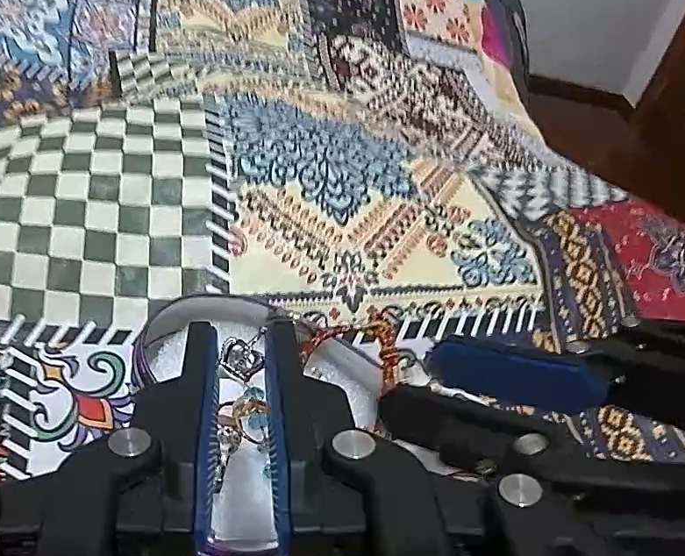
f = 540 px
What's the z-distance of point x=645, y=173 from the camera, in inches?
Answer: Seen from the camera, point x=645, y=173 lies at a depth of 72.9 inches.
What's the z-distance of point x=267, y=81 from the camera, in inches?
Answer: Seen from the camera, point x=267, y=81 lies at a depth of 15.0 inches.
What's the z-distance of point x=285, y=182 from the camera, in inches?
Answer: Seen from the camera, point x=285, y=182 lies at a depth of 10.4 inches.
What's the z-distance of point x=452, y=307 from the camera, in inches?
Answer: Seen from the camera, point x=452, y=307 lies at a depth of 10.2 inches.
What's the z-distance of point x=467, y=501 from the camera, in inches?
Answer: Seen from the camera, point x=467, y=501 lies at a depth of 3.1 inches.
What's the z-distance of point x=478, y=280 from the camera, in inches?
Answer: Seen from the camera, point x=478, y=280 lies at a depth of 10.8 inches.
